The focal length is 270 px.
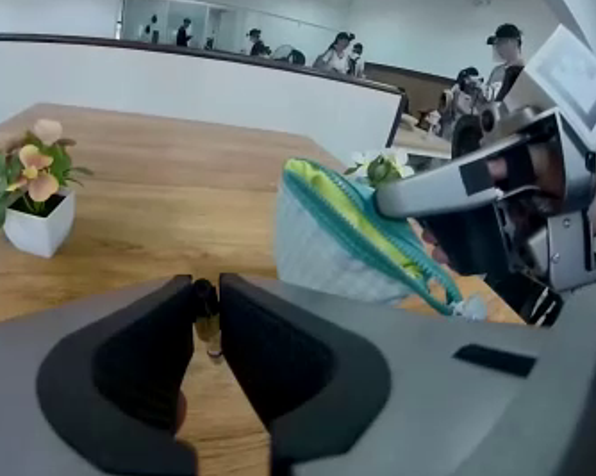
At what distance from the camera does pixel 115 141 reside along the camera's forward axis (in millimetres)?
497

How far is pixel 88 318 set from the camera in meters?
0.07

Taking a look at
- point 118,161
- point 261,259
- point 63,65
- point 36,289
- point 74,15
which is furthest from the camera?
point 74,15

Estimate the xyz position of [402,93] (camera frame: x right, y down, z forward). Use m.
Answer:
(0.487, -0.579, 1.087)

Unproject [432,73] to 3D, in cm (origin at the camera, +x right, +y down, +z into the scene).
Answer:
(249.5, -253.8, 412.0)

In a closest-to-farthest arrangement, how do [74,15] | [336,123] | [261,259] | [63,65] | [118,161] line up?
1. [261,259]
2. [118,161]
3. [63,65]
4. [336,123]
5. [74,15]

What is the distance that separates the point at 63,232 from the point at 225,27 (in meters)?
5.61

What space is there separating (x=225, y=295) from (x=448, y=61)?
533.1cm

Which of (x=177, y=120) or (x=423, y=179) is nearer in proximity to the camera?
(x=423, y=179)

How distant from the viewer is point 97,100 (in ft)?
1.99

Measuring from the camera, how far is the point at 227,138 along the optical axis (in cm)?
73.6

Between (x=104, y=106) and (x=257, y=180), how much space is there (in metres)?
0.59

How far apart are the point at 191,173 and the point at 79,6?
229.47 inches

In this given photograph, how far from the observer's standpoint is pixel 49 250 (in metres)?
0.22

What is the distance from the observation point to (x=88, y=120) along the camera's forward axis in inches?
20.96

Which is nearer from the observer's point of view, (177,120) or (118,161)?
(118,161)

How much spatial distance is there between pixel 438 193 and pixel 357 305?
0.375 ft

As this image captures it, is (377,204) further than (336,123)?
No

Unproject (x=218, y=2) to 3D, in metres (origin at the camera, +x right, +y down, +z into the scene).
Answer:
(-1.225, -4.429, 3.682)

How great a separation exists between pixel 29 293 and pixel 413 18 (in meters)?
5.89

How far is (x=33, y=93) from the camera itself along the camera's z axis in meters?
0.49

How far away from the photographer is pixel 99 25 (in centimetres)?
303.5

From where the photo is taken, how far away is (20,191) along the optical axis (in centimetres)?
16.8
